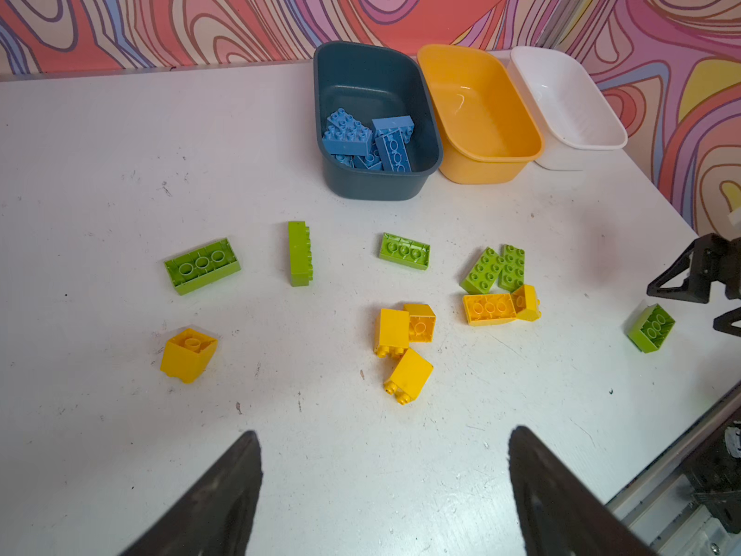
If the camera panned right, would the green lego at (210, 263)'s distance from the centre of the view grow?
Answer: yes
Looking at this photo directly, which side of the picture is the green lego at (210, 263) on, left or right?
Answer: left
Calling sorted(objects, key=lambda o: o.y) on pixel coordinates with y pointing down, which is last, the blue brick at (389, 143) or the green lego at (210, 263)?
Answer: the green lego
